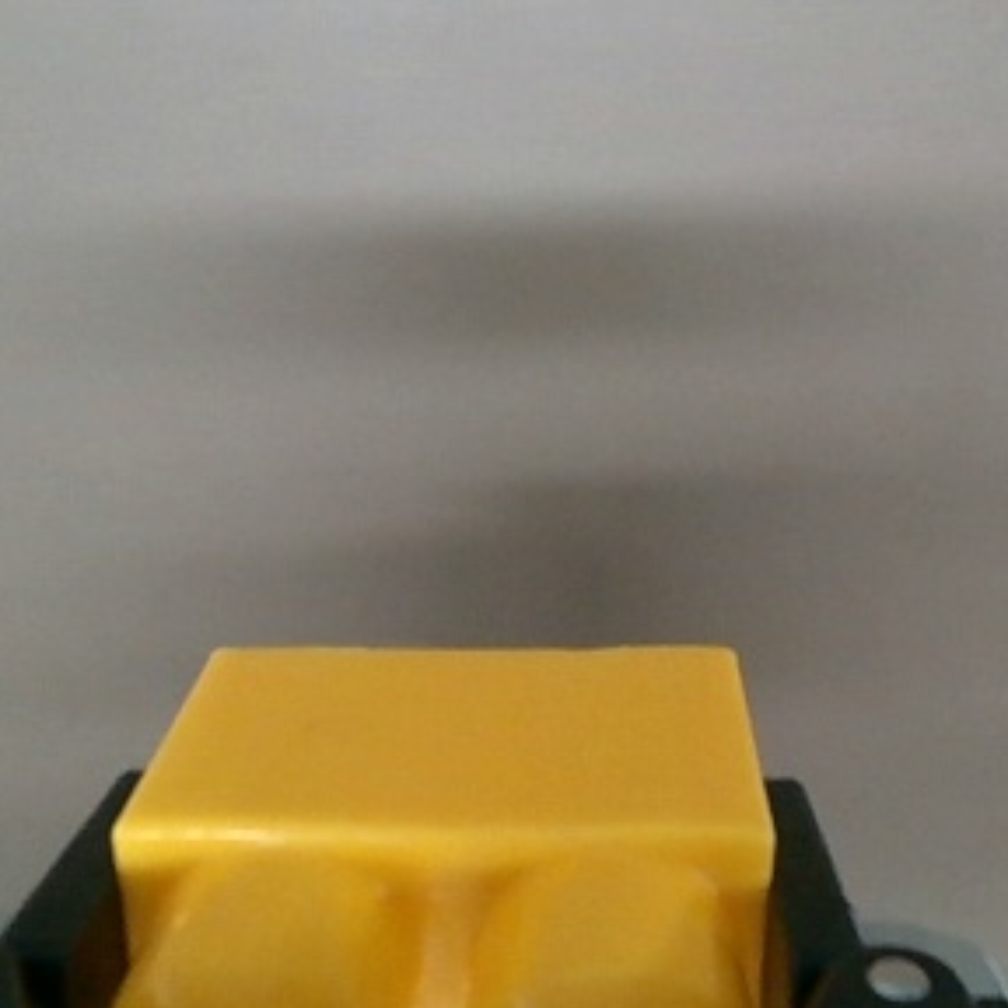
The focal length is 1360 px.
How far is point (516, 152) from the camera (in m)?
0.302
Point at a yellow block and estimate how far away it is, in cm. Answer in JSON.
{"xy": [421, 876], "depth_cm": 12.5}
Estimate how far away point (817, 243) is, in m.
0.308
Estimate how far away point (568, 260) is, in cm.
30.7
